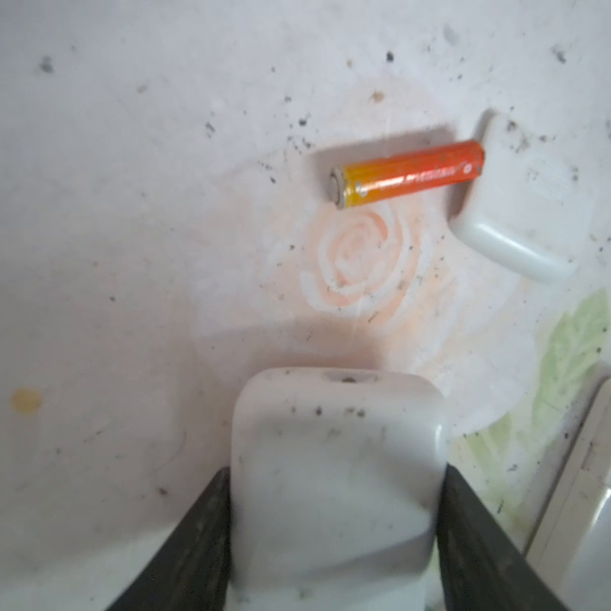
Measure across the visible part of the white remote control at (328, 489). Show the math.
Real span ≈ 5.0 cm
Edge pixels: (230, 488), (440, 492)
Span in the image = √((440 − 230)² + (492 − 488)²) = 210 px
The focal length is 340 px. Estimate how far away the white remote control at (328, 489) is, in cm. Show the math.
Depth = focal length × real span / span in the image = 340 × 5.0 / 210 = 8.1 cm
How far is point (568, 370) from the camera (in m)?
0.13
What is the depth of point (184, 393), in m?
0.09
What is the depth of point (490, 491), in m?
0.12
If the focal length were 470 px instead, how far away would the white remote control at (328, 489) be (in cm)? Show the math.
Depth = focal length × real span / span in the image = 470 × 5.0 / 210 = 11.2 cm
